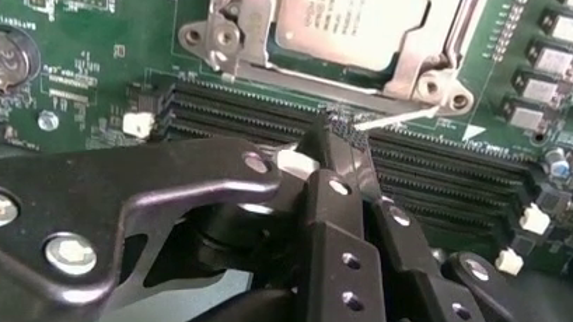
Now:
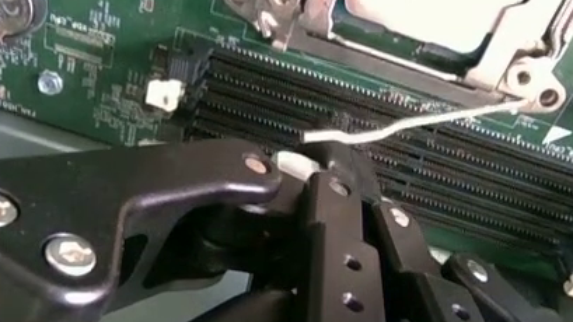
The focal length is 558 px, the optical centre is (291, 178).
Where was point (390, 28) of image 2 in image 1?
[315, 56]
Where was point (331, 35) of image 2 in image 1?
[268, 65]
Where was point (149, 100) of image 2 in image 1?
[125, 130]
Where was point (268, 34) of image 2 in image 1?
[217, 68]
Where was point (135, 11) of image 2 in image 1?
[110, 58]
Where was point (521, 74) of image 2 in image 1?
[430, 85]
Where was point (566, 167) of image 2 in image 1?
[483, 159]
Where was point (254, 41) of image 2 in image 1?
[209, 74]
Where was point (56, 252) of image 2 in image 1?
on the gripper
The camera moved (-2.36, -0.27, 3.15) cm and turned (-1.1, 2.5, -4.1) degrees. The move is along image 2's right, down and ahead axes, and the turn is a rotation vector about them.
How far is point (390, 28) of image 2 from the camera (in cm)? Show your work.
Match in image 1: (315, 56)
Lens distortion: small
Without the rotation = (315, 56) rotated by (1.1, -2.5, 4.1) degrees = (300, 46)
Shift in x = 300 - 390 = -90 px
Pixels from centre = 300 - 291 = 9 px
Depth = (focal length × move right - pixels from centre × move ahead) / shift = (558 × (-2.36) - 9 × 3.15) / (-90) = (-1316.88 - 28.35) / (-90) = -1345.23 / (-90) = 14.9 cm
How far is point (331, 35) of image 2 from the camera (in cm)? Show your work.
Match in image 1: (268, 65)
Lens distortion: small
Without the rotation = (268, 65) rotated by (1.1, -2.5, 4.1) degrees = (252, 51)
Shift in x = 252 - 331 = -79 px
Pixels from centre = 252 - 291 = -39 px
Depth = (focal length × move right - pixels from centre × move ahead) / shift = (558 × (-2.36) - (-39) × 3.15) / (-79) = (-1316.88 - (-122.85)) / (-79) = -1194.03 / (-79) = 15.1 cm
